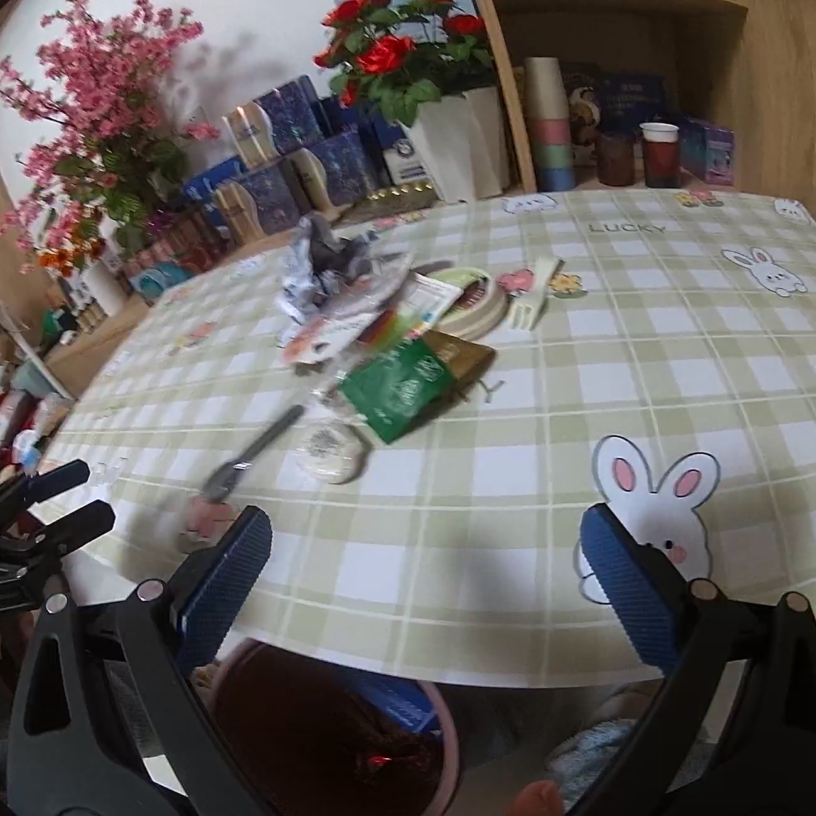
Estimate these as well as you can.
Estimate the green packet's real width, not how big it looks in the image. Answer: Approximately 2.3 inches.
What's the distance from my viewpoint to the green packet? Answer: Approximately 9.3 inches.
